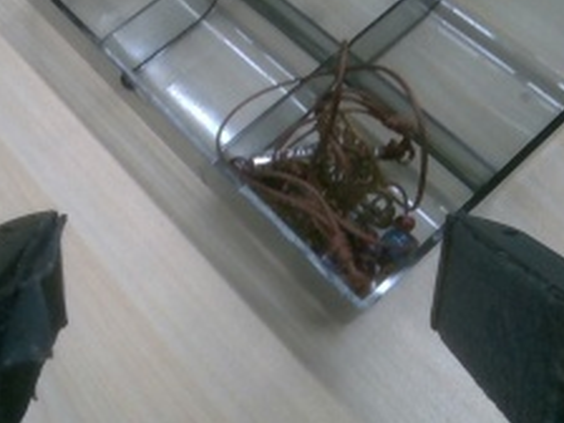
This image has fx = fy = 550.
point 303,278 depth ... 17.8 cm.
point 313,167 camera depth ... 16.2 cm.
point 84,303 camera distance ... 17.3 cm.
lens-to-point 424,197 distance ... 18.7 cm.
point 283,376 depth (from camera) ... 16.8 cm.
point 139,205 z-depth ... 18.5 cm.
true distance point 84,303 to point 139,205 ... 3.8 cm.
viewer distance to point 139,74 ... 20.1 cm.
